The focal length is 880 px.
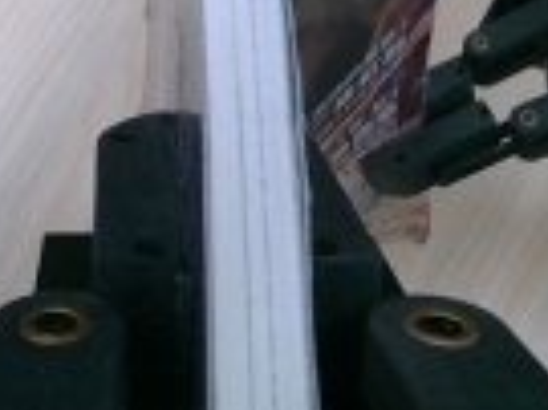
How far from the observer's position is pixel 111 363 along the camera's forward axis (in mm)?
69

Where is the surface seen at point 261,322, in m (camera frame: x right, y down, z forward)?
(-0.001, 0.009, 0.068)

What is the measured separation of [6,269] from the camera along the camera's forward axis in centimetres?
40.6

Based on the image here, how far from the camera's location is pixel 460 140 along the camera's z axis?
268mm

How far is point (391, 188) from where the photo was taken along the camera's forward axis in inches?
11.04

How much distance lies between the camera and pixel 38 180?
1.378 feet

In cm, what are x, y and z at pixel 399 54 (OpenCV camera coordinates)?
(3.3, -4.1, 24.4)

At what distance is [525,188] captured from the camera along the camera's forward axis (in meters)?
0.447

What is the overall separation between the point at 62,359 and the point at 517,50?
9.23 inches

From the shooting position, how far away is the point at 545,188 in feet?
1.471

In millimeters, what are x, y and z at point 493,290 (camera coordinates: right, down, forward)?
(98, 38, 431)

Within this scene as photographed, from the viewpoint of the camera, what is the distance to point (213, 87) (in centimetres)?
7.3

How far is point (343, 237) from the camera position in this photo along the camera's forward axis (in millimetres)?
86
